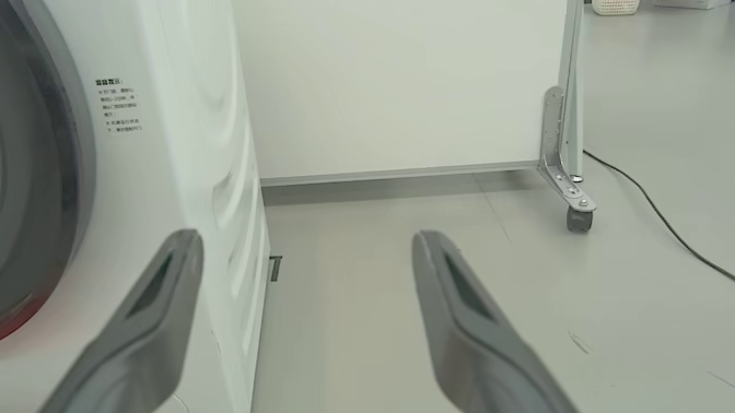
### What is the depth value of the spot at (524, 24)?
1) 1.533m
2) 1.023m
2) 1.023m

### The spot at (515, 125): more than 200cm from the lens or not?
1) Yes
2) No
2) No

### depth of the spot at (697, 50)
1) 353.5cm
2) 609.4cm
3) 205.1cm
3) 205.1cm

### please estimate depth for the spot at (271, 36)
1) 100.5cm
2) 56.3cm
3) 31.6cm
1) 100.5cm

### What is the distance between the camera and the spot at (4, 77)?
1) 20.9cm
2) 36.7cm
2) 36.7cm

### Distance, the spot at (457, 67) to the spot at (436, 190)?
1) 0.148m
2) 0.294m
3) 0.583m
2) 0.294m

